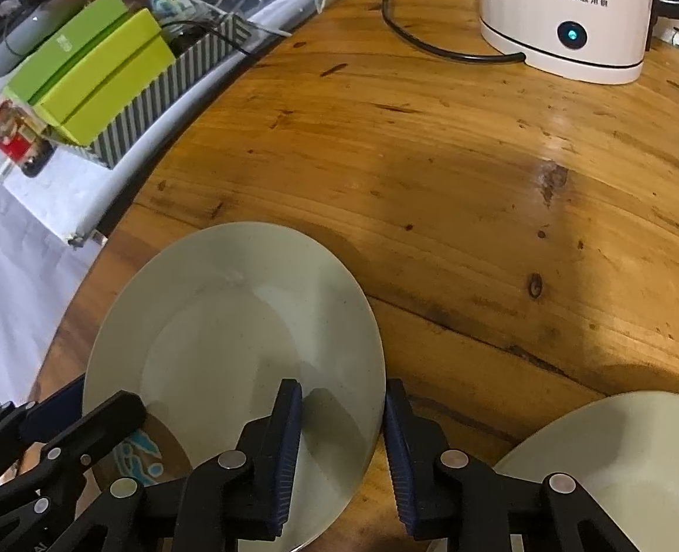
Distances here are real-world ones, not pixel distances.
> How much is the distance from the spot at (339, 320) to the spot at (166, 17)? No need to be exact.
41 cm
> How much is the distance from the spot at (447, 250) to the spot at (291, 155)? No need to be exact.
11 cm
> How much is the distance from the spot at (356, 381) to the spot at (498, 412)? No need to be exact.
6 cm
> Can you tell if the spot at (498, 412) is closer to the camera than the spot at (291, 155)?
Yes
> What's the camera's distance to the spot at (602, 423)? No need to be exact.
9 cm
> is the spot at (339, 320) closer than 30 cm to the camera
Yes
